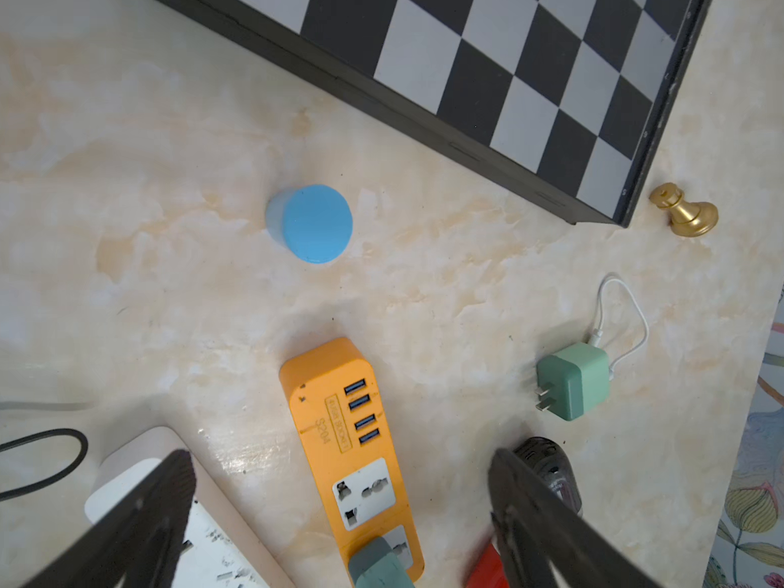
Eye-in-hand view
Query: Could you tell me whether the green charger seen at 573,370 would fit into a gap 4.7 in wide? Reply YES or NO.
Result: YES
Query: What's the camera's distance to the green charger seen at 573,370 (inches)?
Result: 9.9
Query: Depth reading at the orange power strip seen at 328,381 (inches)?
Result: 7.1
